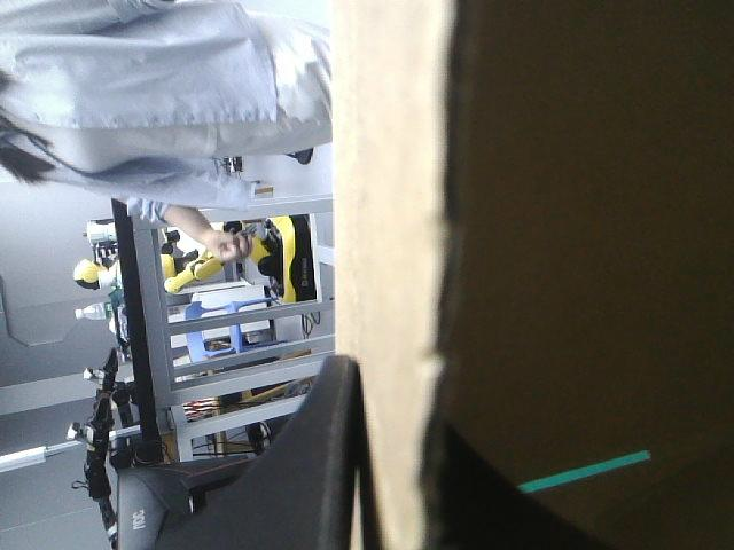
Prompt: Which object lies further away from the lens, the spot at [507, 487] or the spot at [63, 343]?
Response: spot at [63, 343]

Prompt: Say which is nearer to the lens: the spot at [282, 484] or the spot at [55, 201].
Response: spot at [282, 484]

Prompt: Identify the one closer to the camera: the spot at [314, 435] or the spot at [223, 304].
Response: spot at [314, 435]

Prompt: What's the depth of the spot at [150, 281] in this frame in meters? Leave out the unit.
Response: 1.73

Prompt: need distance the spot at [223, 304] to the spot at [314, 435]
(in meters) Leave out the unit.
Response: 3.48

